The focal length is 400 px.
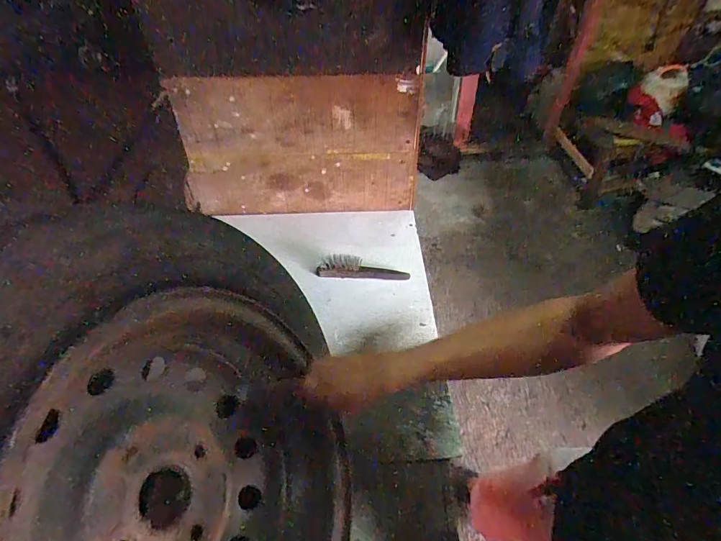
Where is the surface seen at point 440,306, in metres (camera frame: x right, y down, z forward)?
(0.327, 0.147, 1.652)

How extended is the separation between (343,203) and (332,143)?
0.553 ft

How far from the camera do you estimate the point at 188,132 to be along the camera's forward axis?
2.912ft

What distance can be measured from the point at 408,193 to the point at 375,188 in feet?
0.289

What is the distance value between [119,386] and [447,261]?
162.7 cm

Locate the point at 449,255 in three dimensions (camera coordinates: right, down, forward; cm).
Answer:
(42.6, -7.1, 192.4)

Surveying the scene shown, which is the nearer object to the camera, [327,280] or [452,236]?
[327,280]

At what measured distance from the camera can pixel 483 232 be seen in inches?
82.53

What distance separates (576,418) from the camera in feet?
4.311

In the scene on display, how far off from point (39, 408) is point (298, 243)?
2.254 ft

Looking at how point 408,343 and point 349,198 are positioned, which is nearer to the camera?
point 408,343

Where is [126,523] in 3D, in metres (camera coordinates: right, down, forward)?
(-0.223, 0.240, 0.382)

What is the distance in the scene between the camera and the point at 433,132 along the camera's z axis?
6.710 feet

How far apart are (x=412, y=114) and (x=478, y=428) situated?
3.366 feet

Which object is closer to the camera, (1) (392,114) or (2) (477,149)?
(1) (392,114)

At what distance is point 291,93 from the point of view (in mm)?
828

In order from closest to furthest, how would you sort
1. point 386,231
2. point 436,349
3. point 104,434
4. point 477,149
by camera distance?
point 104,434
point 436,349
point 386,231
point 477,149

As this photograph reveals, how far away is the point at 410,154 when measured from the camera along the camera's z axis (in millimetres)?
947

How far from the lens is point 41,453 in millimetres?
358

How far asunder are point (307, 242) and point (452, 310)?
84.4 cm

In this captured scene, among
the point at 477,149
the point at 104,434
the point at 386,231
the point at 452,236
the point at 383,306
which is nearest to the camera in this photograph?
the point at 104,434

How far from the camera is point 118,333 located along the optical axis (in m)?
0.451

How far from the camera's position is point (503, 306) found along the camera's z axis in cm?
169.4
